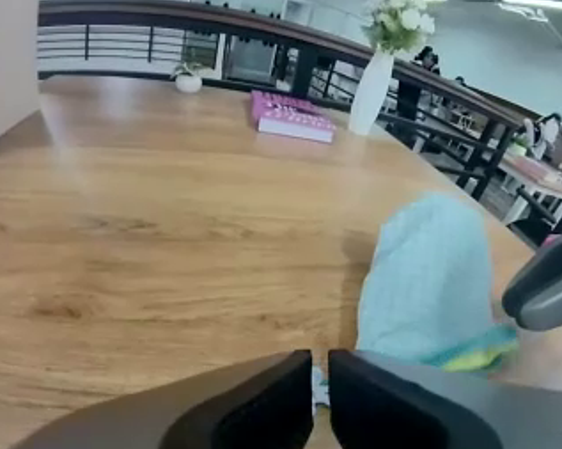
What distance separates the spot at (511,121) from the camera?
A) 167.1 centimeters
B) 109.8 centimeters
B
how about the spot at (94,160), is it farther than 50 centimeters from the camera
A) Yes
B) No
B
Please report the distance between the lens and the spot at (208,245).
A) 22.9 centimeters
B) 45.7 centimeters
A
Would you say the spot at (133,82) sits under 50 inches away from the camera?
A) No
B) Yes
B
